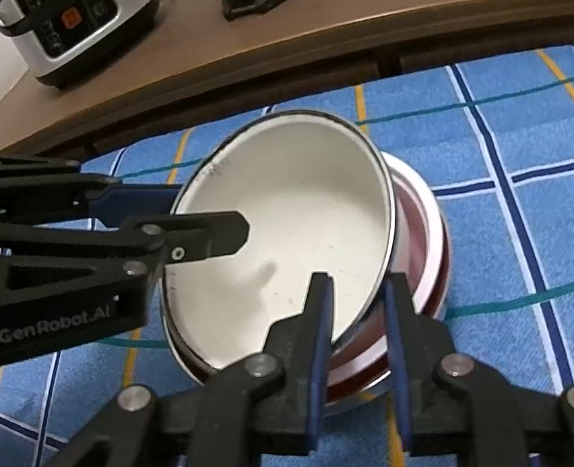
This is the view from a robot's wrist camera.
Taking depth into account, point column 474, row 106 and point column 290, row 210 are 0.170 metres apart.
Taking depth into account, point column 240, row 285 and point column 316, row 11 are 0.275 metres apart.
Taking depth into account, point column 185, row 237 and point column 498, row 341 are 0.145 metres apart.
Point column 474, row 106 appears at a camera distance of 0.261 metres.
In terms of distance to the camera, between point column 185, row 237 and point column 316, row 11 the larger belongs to point column 316, row 11.
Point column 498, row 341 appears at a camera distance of 0.171 metres.
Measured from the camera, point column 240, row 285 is 0.188 metres away.
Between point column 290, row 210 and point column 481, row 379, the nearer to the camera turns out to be point column 481, row 379.
